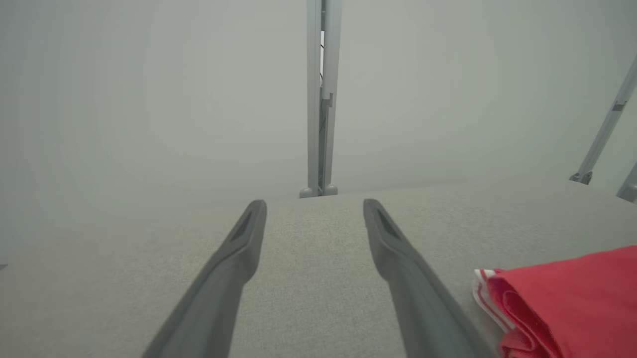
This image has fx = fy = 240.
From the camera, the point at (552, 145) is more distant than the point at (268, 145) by 16 centimeters.
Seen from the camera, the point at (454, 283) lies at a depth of 25 centimeters.
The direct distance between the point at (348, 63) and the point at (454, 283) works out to 55 centimeters.
